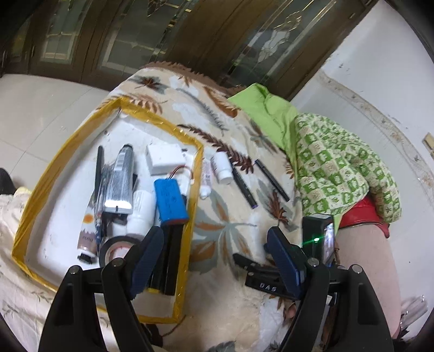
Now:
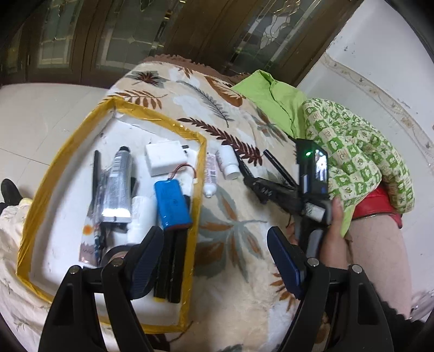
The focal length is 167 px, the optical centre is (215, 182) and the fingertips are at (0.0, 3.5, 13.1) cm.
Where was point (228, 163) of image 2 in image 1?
[223, 169]
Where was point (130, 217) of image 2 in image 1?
[131, 209]
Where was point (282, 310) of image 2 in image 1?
[272, 308]
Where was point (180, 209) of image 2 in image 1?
[178, 205]
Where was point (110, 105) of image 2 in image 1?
[116, 105]
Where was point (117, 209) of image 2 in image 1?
[119, 201]
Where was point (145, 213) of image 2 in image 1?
[145, 206]
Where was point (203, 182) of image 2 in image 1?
[199, 184]
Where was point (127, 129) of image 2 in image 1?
[130, 129]
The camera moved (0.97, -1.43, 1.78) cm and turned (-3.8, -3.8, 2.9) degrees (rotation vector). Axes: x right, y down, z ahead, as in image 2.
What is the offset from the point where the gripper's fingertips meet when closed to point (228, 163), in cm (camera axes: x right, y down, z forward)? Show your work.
Same point in image 1: (223, 169)
Lens distortion: small
Corrected for the turn = (223, 169) rotated by (3.8, 3.8, -2.9) degrees = (233, 157)
Disparity in y = 157 − 163 = -6 px, too small to triangulate
Depth by eye ≈ 29.7 cm
Right of the camera = (x − centre x) × depth ÷ focal length = (228 − 215) × 29.7 ÷ 167 = 2.3 cm
Down from the camera = (y − centre y) × depth ÷ focal length = (163 − 182) × 29.7 ÷ 167 = -3.4 cm
Offset = (right, down, depth) − fingertips = (2.3, -3.4, 29.7) − (0.0, 3.5, 13.1) = (2.3, -6.9, 16.6) cm
If I closed now, would that point be between the fingertips? no
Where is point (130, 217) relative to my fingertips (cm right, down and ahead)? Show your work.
Same point in image 1: (131, 209)
Lens distortion: too large to triangulate
Depth by eye ≈ 16.1 cm
Right of the camera ≈ -9.2 cm
Down from the camera ≈ 3.7 cm
Offset = (right, down, depth) − fingertips = (-9.2, 3.7, 16.1) − (0.0, 3.5, 13.1) = (-9.2, 0.2, 3.0) cm
If I closed now, would that point be between the fingertips? no
